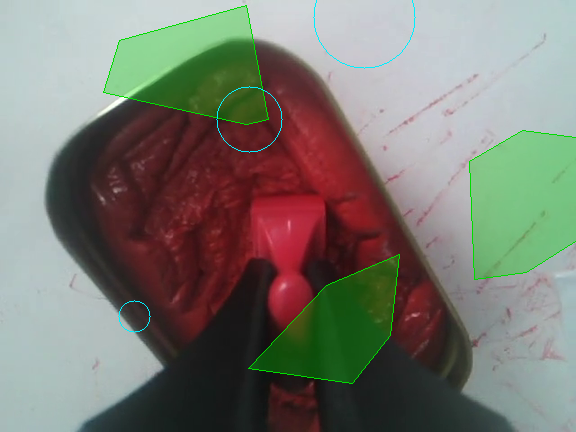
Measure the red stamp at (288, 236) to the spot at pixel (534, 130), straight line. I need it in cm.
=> 9.8 centimeters
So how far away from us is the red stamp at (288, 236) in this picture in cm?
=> 11.3 centimeters
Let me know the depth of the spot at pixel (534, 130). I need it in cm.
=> 15.2 centimeters
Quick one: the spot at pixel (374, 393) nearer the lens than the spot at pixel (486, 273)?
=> Yes
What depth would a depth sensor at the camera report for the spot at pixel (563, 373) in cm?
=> 16.8 centimeters
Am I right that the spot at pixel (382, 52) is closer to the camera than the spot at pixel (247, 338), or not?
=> No
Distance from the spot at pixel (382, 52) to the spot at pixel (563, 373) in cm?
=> 13.6 centimeters
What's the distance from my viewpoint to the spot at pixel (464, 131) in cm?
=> 15.3 centimeters
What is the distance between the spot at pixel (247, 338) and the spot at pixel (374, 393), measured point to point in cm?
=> 2.6 centimeters
